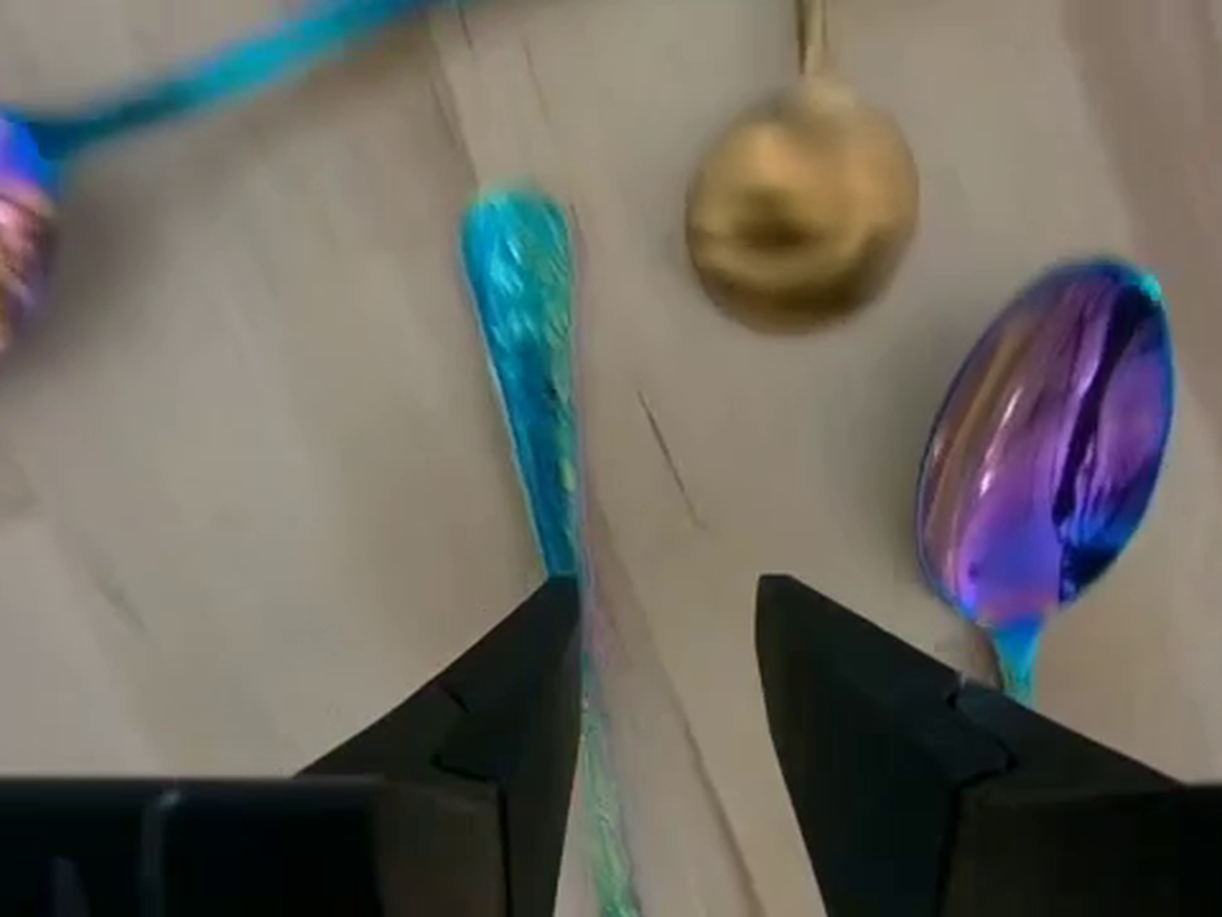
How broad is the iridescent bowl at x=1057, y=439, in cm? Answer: About 3.8 cm.
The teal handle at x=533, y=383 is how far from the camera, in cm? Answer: About 14.2 cm.
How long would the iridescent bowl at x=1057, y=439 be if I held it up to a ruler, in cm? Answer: About 6.0 cm.
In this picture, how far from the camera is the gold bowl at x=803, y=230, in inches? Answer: About 5.5 in.
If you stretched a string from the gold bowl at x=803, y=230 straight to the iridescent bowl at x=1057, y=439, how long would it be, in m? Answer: About 0.052 m.
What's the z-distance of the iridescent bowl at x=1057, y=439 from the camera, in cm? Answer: About 12.8 cm.
